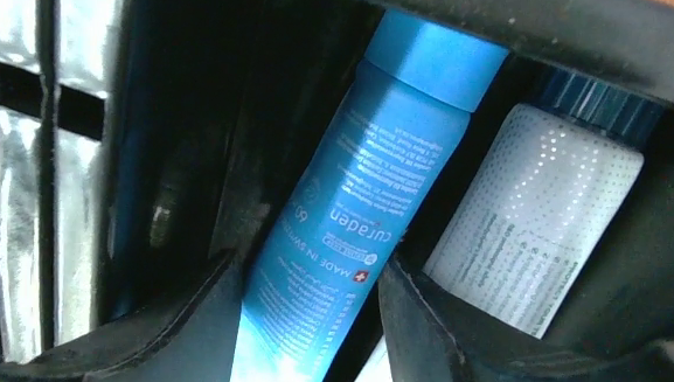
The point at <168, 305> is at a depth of 10 centimetres.
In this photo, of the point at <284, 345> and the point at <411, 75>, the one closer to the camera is the point at <411, 75>.
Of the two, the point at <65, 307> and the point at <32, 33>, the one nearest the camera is the point at <32, 33>.
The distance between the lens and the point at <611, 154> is 11 centimetres.
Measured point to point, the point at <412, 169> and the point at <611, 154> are 4 centimetres apart.
